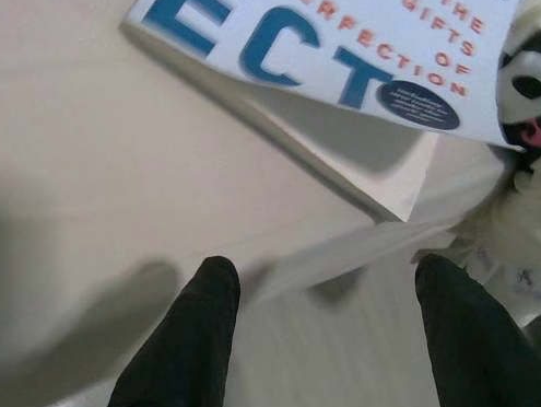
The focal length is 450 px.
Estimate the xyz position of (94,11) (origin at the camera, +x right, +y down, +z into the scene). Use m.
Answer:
(-0.051, -0.055, 0.132)

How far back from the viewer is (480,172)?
280mm

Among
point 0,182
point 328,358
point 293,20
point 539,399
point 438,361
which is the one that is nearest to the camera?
point 539,399

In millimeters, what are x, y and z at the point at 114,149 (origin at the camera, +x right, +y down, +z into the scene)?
(-45, -16, 132)

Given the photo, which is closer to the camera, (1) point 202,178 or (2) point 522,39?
(1) point 202,178

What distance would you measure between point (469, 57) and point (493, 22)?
0.03 metres

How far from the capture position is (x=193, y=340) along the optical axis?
0.237 feet

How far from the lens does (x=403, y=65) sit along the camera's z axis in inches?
6.59

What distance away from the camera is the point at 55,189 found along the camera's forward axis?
123 mm

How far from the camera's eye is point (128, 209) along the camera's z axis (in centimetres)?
13.3

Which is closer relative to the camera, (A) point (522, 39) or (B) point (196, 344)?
(B) point (196, 344)

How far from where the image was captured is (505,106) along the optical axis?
0.950ft

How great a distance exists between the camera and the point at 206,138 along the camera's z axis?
0.484 ft

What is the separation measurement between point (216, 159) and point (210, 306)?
7.7 centimetres

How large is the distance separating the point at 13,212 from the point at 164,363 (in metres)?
0.07

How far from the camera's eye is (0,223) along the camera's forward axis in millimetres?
114

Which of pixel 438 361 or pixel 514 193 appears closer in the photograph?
pixel 438 361

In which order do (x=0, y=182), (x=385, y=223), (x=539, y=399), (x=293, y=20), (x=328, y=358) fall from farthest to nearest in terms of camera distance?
(x=328, y=358)
(x=385, y=223)
(x=293, y=20)
(x=0, y=182)
(x=539, y=399)

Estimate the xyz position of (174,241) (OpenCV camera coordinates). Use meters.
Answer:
(-0.030, 0.012, 0.142)

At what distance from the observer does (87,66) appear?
129mm

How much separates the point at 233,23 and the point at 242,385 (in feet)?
1.99

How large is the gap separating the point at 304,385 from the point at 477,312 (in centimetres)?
70.8

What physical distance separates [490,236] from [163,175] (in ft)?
1.11
